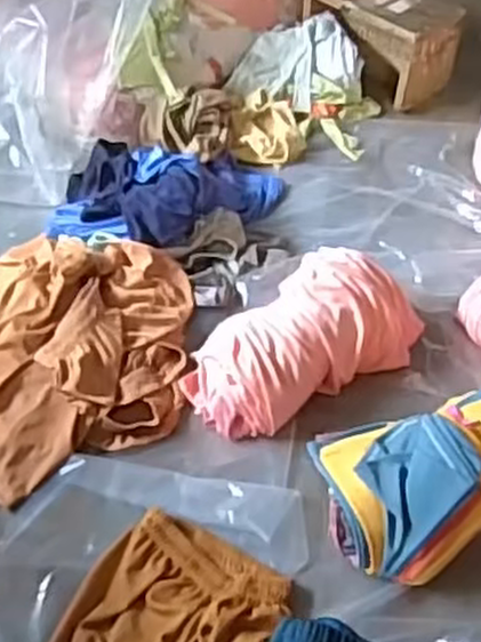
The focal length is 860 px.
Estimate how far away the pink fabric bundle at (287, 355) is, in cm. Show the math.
Opposite edges: (185, 397), (401, 287)
True span ≈ 37.2 cm
Span in the image = sqrt((401 - 185)^2 + (397 - 287)^2) = 242 px
Depth = focal length * true span / span in the image = 860 * 37.2 / 242 = 132.2 cm
